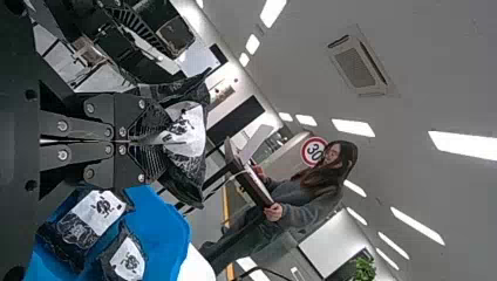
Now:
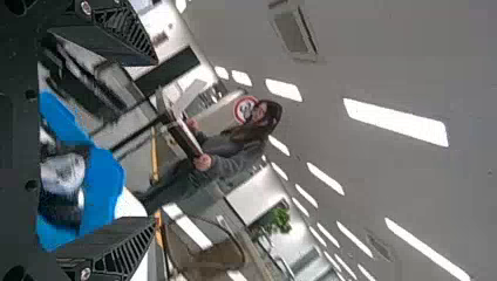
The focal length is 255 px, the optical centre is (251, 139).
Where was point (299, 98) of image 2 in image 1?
[371, 134]
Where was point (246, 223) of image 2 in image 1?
[323, 275]
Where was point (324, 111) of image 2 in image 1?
[404, 146]
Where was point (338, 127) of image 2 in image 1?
[424, 163]
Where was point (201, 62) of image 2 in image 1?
[265, 109]
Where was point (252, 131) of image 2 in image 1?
[325, 175]
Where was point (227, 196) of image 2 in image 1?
[301, 244]
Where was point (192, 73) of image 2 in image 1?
[257, 119]
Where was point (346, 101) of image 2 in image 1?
[433, 134]
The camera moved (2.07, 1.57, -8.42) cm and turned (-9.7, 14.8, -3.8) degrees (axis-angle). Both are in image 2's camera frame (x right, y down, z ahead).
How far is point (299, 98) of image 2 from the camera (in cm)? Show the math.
Same point in image 1: (371, 134)
Lens distortion: small
Without the rotation = (371, 134) rotated by (9.7, -14.8, 3.8) degrees = (300, 98)
Disparity in x = 300 - 299 = 1 px, too small to triangulate
Depth ~ 429.9 cm
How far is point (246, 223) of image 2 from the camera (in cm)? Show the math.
Same point in image 1: (323, 275)
Lens distortion: small
Without the rotation = (323, 275) rotated by (9.7, -14.8, 3.8) degrees = (246, 222)
Disparity in y = 222 - 223 = -1 px, too small to triangulate
Depth ~ 775.9 cm
